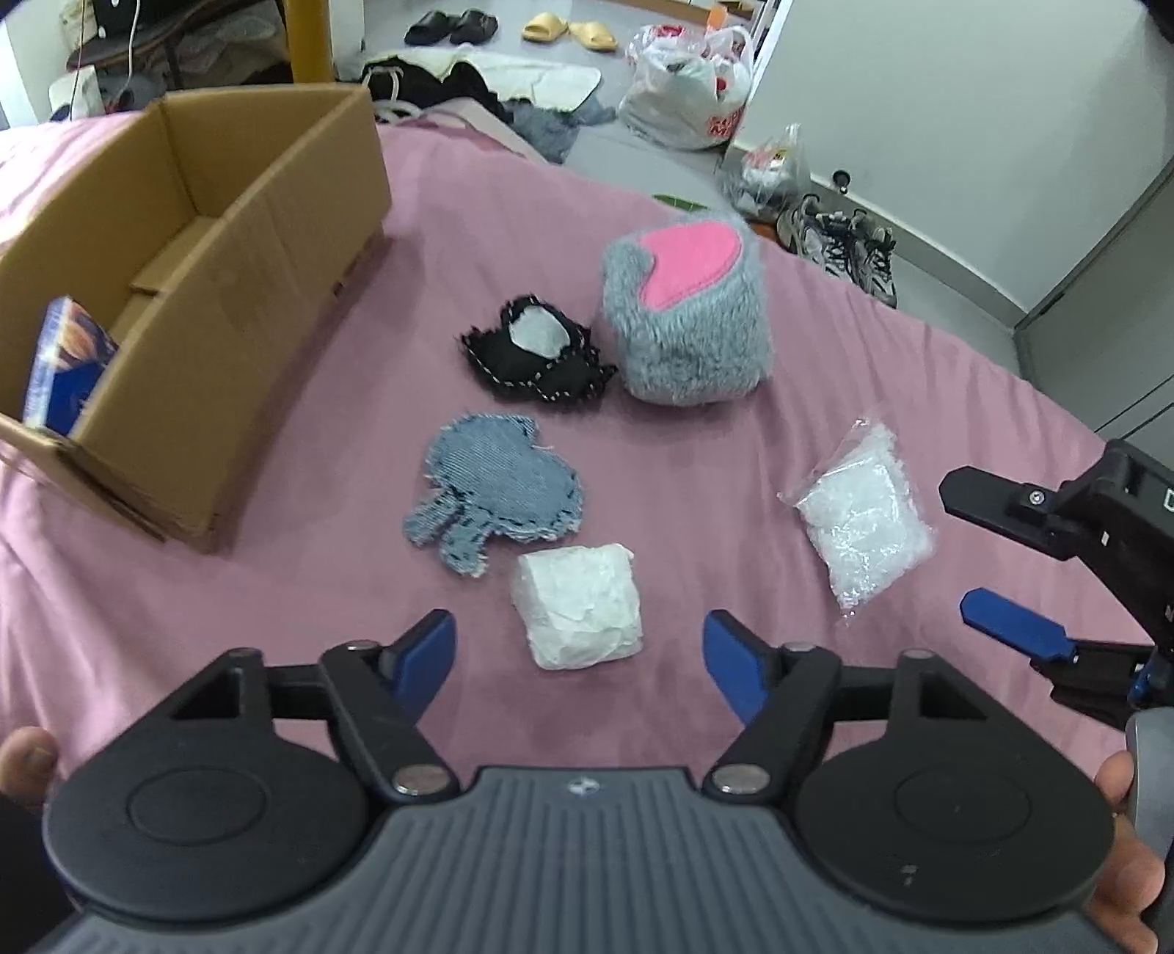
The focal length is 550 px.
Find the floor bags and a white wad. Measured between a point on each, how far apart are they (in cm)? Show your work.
Floor bags: at (690, 92), depth ≈ 90.7 cm
White wad: at (579, 605), depth ≈ 17.7 cm
Offset across the image ≈ 90.6 cm
Depth offset = 90.7 - 17.7 = 73.0 cm
Distance = √(offset across the image² + depth offset²) = √(90.6² + 73.0²) = 116.4 cm
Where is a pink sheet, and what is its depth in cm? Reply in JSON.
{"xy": [734, 483], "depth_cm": 23.2}
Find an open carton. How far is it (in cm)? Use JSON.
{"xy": [197, 293], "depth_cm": 13.4}
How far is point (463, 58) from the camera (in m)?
1.122
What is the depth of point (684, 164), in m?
1.058
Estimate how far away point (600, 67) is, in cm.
121.6
